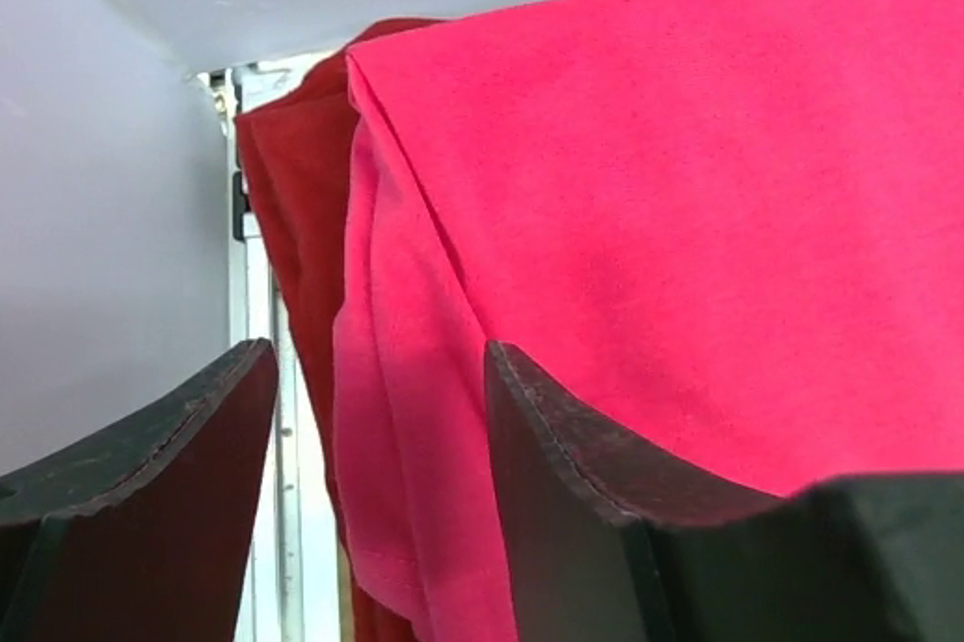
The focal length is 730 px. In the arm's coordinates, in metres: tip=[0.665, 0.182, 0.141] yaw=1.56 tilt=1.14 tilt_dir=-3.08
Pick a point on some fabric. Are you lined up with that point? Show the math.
Fabric: pixel (700, 181)
Spot straight below the gripper: (404, 372)
Offset right in the picture ~ 0.076 m
Offset up in the picture ~ 0.048 m
Picture right, in the arm's axes = (cos(yaw), sin(yaw)) = (cos(1.56), sin(1.56)) = (0.011, 1.000)
Picture up, in the arm's axes = (-sin(yaw), cos(yaw)) = (-1.000, 0.011)
Move = offset right * picture right + offset up * picture up = 0.076 * (0.011, 1.000) + 0.048 * (-1.000, 0.011) = (-0.047, 0.077) m
Target = tip + move = (0.665, 0.182) + (-0.047, 0.077) = (0.618, 0.259) m
Distance to move = sqrt((-0.047)**2 + 0.077**2) = 0.090 m
Lined up (within 0.02 m)? 0.090 >= 0.02, so no
